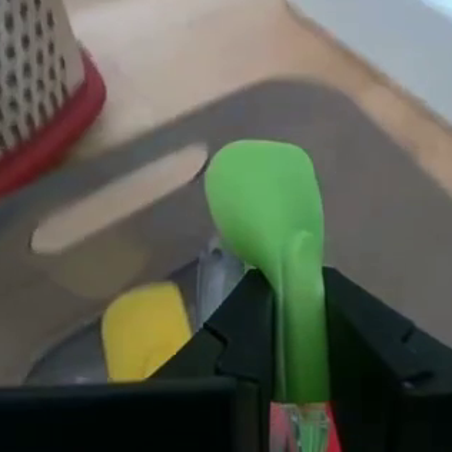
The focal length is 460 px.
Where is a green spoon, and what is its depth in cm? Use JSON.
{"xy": [262, 183], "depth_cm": 10.2}
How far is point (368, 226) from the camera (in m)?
0.215
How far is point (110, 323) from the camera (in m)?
0.163
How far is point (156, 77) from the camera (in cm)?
24.3
